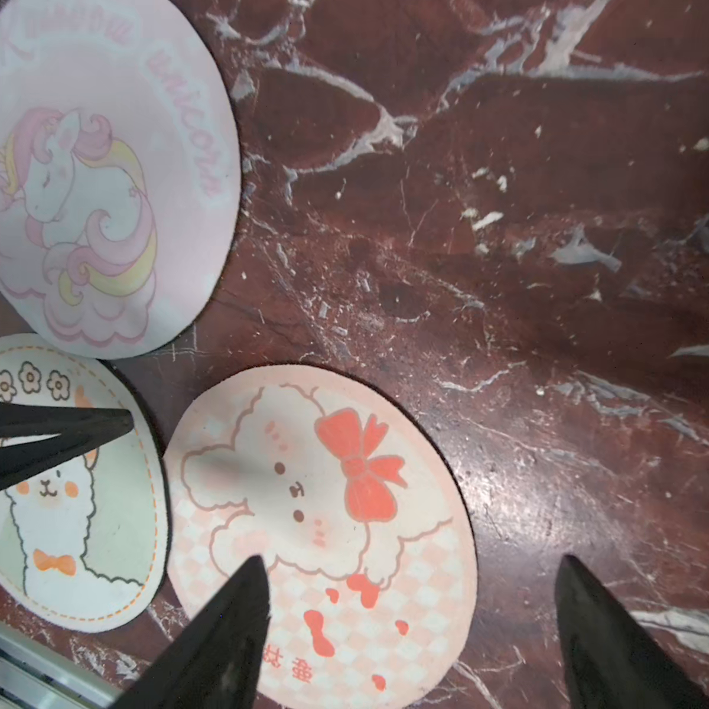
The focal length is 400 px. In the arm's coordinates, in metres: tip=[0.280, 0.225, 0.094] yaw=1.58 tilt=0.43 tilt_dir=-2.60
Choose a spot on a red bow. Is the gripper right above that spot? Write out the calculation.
Red bow: at (369, 487)
Spot straight below the gripper: (454, 449)
Gap right in the image: about -0.040 m
Gap up in the image: about -0.022 m
Image right, in the arm's axes = (cos(yaw), sin(yaw)) = (cos(1.58), sin(1.58)) = (-0.009, 1.000)
Image up, in the arm's axes = (-sin(yaw), cos(yaw)) = (-1.000, -0.009)
Move = gap right * image right + gap up * image up = -0.040 * (-0.009, 1.000) + (-0.022) * (-1.000, -0.009) = (0.022, -0.040) m
Target = tip + move = (0.280, 0.225) + (0.022, -0.040) = (0.302, 0.185) m
Length of the move = sqrt(0.022^2 + (-0.040)^2) = 0.046 m
Lined up (within 0.02 m)? 0.046 >= 0.02, so no
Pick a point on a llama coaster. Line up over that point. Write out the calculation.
Llama coaster: at (66, 520)
Spot straight below the gripper: (454, 449)
Gap right in the image: about -0.238 m
Gap up in the image: about -0.063 m
Image right, in the arm's axes = (cos(yaw), sin(yaw)) = (cos(1.58), sin(1.58)) = (-0.009, 1.000)
Image up, in the arm's axes = (-sin(yaw), cos(yaw)) = (-1.000, -0.009)
Move = gap right * image right + gap up * image up = -0.238 * (-0.009, 1.000) + (-0.063) * (-1.000, -0.009) = (0.065, -0.237) m
Target = tip + move = (0.280, 0.225) + (0.065, -0.237) = (0.345, -0.012) m
Length of the move = sqrt(0.065^2 + (-0.237)^2) = 0.246 m
Lined up already (within 0.02 m)? 0.246 >= 0.02, so no
